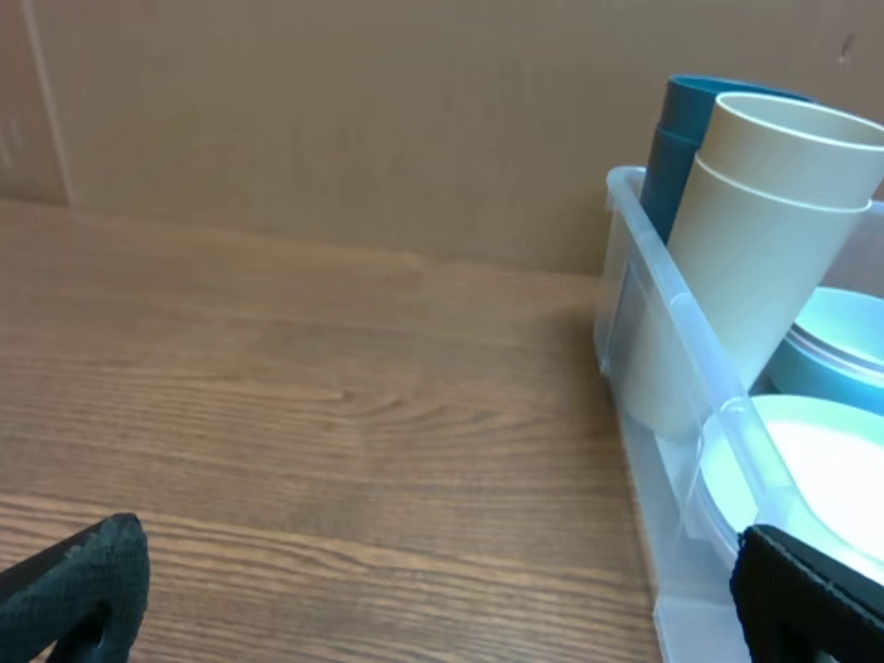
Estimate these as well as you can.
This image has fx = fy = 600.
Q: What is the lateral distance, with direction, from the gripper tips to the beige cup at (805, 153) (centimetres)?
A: Maybe 16.4 centimetres to the right.
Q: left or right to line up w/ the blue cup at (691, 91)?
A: right
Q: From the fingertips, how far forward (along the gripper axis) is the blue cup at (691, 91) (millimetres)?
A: About 325 millimetres.
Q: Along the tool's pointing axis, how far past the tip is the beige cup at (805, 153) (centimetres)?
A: 20.8 centimetres forward.
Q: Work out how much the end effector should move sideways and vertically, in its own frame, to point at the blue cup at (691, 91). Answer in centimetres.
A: Shift 15.1 centimetres to the right and 4.5 centimetres up.
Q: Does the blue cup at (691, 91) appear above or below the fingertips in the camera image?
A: In the camera image, the blue cup at (691, 91) is above the fingertips.
